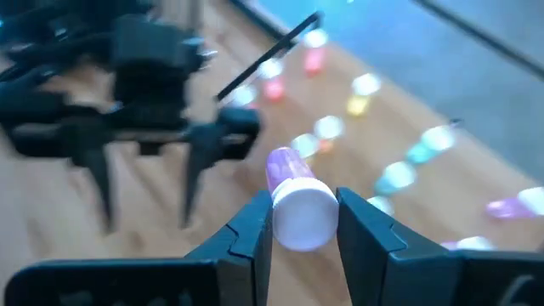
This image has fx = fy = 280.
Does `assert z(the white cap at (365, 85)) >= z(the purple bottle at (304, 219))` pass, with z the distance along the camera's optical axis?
yes
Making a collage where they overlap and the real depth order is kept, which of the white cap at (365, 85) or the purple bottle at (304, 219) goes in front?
the purple bottle
